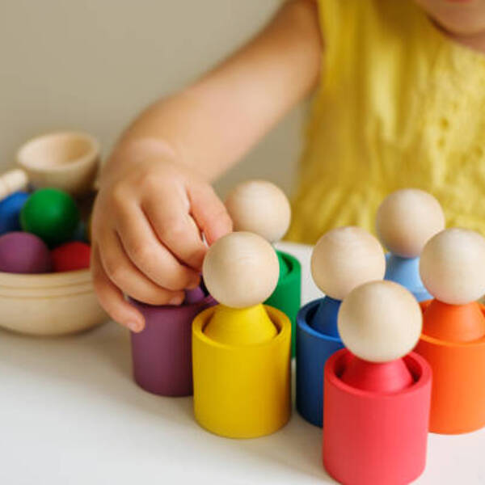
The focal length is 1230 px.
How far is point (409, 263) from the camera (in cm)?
55.4
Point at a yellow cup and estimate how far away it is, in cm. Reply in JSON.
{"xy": [241, 381], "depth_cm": 50.9}
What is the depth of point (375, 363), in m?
0.47
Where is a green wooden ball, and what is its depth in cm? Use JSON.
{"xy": [50, 216], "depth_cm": 63.6}
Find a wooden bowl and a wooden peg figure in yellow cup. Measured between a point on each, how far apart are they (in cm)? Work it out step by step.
Wooden bowl: at (61, 161), depth ≈ 75.4 cm
Wooden peg figure in yellow cup: at (241, 342), depth ≈ 51.0 cm
Gap across the image ≈ 14.4 cm
Depth gap = 75.4 - 51.0 = 24.4 cm
Distance = sqrt(gap across the image^2 + depth gap^2) = sqrt(14.4^2 + 24.4^2) = 28.3 cm
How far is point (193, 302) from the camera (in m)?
0.55
